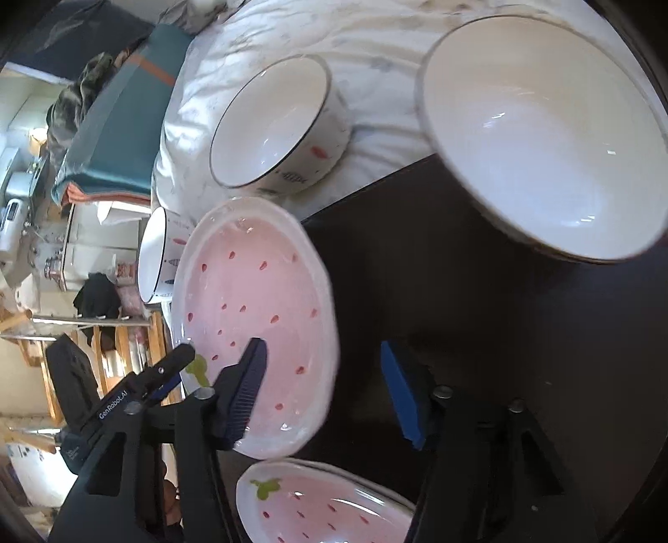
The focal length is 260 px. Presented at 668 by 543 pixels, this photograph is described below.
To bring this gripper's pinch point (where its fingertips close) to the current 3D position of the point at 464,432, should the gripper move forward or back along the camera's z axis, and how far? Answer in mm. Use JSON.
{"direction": "back", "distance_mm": 76}

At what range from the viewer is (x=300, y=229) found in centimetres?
14.2

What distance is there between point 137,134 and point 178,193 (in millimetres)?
260

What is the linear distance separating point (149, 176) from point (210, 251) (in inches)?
13.24

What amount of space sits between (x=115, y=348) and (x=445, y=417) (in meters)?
2.338

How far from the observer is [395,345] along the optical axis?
0.104 m

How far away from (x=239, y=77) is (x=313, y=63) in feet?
0.703

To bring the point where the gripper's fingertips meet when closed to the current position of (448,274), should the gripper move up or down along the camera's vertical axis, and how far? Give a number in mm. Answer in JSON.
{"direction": "up", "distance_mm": 38}

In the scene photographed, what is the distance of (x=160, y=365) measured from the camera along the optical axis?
16.5 cm

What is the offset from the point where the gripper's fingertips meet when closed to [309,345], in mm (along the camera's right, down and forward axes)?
(-10, 4, 24)

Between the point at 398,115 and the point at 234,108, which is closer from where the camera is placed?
the point at 398,115

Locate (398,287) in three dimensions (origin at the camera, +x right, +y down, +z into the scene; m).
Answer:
(0.041, 0.005, 0.137)

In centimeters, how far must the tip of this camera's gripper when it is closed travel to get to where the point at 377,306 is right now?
3.8

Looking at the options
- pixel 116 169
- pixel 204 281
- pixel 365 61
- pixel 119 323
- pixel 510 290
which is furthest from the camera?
pixel 119 323

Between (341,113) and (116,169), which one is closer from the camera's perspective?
(341,113)

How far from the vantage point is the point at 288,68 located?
0.144m

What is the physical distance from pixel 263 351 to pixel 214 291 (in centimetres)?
13.2

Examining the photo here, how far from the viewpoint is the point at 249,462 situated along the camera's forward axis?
0.662 feet

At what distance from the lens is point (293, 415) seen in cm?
14.5

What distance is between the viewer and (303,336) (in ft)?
0.512

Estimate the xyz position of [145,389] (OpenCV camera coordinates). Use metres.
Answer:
(-0.123, 0.077, 0.135)

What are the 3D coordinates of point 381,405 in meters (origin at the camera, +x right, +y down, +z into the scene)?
(0.034, 0.075, 0.136)

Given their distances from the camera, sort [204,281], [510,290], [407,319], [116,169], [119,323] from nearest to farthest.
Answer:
[510,290]
[407,319]
[204,281]
[116,169]
[119,323]

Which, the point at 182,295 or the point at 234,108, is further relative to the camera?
the point at 182,295

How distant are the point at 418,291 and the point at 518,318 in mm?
56

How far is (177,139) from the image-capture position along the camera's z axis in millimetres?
340

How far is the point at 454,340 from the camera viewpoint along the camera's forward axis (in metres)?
0.116
